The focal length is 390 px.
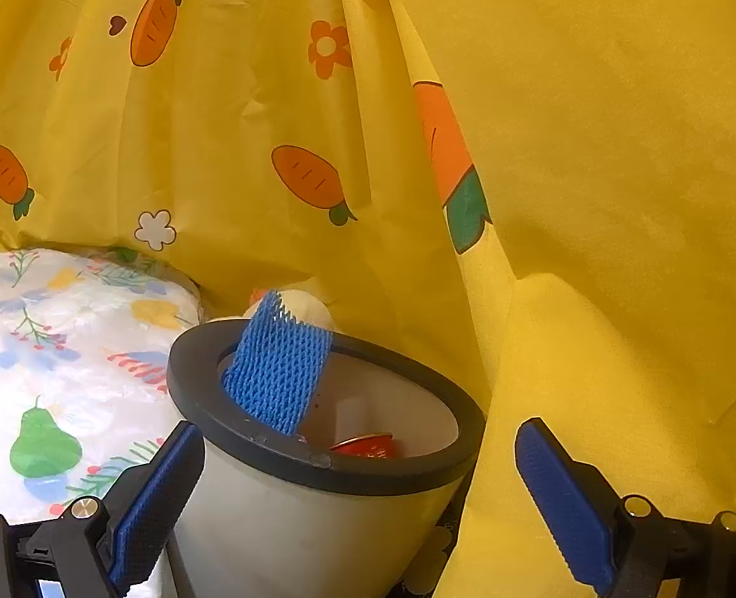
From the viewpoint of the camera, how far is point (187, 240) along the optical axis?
20.71 inches

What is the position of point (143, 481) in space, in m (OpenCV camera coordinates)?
(-0.054, 0.043, 0.074)

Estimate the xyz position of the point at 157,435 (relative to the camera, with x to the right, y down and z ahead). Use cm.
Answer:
(-15.5, 9.9, 24.6)

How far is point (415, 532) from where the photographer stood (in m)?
0.205

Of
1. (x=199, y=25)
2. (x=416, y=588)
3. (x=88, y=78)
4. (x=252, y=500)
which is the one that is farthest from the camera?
(x=199, y=25)

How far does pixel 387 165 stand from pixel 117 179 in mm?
380

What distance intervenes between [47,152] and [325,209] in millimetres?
481

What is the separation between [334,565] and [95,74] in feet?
2.039

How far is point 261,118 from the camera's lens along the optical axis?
0.560 meters

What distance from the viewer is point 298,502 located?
0.163 metres

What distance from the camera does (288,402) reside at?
273mm

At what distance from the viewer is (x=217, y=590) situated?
0.556 ft

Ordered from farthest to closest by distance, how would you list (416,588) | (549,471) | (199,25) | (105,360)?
(199,25), (105,360), (416,588), (549,471)

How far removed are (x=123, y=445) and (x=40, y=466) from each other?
6.7 centimetres

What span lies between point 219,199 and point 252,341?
0.350 meters

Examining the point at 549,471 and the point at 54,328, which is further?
the point at 54,328

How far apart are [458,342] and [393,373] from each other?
6.4cm

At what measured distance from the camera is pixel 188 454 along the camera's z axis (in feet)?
0.311

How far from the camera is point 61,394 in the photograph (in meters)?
0.245

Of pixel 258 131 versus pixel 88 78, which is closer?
pixel 88 78

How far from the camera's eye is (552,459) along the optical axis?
0.087m

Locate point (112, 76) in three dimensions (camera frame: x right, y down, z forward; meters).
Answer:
(-0.342, -0.311, 0.383)

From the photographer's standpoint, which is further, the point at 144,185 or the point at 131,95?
the point at 144,185
